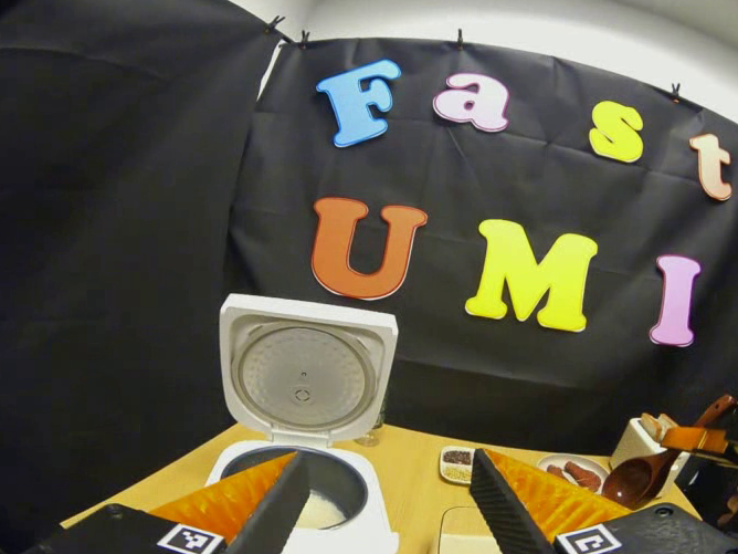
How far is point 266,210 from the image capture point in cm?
99.4

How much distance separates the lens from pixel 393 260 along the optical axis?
931mm

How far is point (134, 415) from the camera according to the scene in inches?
28.04

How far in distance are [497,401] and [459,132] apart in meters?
0.85

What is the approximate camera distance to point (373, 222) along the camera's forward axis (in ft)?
3.10

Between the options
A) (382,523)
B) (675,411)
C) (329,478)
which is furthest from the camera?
(675,411)

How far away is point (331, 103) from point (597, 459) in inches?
53.76

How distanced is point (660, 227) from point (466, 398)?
78.6 centimetres

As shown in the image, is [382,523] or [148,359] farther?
[148,359]

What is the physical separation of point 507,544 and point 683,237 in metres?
1.07

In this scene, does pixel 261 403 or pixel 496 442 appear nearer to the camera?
pixel 261 403

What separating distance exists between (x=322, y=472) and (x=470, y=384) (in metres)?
0.55

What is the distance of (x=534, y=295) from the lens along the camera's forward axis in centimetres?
84.5

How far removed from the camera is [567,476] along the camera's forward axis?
55.1cm

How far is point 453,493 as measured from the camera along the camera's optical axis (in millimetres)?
527

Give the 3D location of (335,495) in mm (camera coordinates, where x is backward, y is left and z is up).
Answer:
(-417, 58, -356)

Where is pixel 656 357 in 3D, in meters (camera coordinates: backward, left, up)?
(-0.725, -0.808, -0.244)

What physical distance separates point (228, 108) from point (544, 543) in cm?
115.3

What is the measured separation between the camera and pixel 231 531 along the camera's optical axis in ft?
0.23

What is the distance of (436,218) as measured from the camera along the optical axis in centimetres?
91.0

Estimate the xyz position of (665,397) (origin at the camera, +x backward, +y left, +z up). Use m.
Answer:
(-0.698, -0.860, -0.384)

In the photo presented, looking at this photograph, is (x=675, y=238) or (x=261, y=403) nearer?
(x=261, y=403)

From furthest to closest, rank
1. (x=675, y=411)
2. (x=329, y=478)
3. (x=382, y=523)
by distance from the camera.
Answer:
(x=675, y=411), (x=329, y=478), (x=382, y=523)
